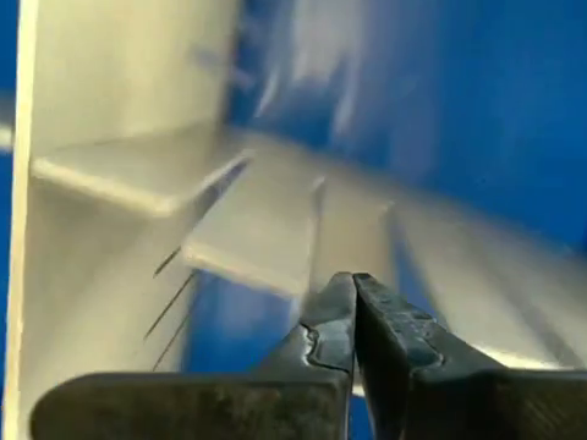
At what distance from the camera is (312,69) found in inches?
9.87

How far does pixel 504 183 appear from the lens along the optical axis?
0.868 feet

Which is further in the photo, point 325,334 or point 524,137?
point 524,137

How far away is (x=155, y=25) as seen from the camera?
0.159 metres

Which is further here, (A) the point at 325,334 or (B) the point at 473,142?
(B) the point at 473,142

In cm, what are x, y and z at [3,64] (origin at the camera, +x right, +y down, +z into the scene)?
(-18.3, -9.9, 25.9)

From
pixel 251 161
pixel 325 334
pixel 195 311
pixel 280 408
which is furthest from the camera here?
pixel 195 311

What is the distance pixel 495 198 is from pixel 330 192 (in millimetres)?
133

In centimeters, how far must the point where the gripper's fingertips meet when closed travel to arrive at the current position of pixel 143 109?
11.6

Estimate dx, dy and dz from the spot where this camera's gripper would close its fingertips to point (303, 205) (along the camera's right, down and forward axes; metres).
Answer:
(-0.012, -0.025, 0.069)

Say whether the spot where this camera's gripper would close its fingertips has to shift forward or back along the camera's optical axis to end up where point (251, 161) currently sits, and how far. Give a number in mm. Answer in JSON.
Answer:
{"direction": "forward", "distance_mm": 97}

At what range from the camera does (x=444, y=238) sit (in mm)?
210

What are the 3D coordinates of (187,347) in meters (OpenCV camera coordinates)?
(-0.079, 0.096, 0.300)

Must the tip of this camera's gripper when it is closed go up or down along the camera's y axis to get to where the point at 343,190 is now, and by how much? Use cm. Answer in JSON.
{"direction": "up", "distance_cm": 3.6}

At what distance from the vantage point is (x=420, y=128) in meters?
0.257

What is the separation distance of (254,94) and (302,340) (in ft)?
0.712

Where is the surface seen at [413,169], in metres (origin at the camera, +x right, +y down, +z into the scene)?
(0.082, -0.035, 0.265)

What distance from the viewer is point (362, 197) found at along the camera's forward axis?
0.224 m

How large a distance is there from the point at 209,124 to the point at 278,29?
0.075 metres

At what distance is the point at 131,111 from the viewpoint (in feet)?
0.515

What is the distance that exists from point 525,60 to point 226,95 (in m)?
0.192

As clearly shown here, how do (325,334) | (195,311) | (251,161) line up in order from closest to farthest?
(325,334)
(251,161)
(195,311)

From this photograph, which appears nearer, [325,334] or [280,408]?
[280,408]

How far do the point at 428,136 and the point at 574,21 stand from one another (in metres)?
0.112

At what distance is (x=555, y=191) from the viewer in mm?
264

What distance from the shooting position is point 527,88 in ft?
0.810
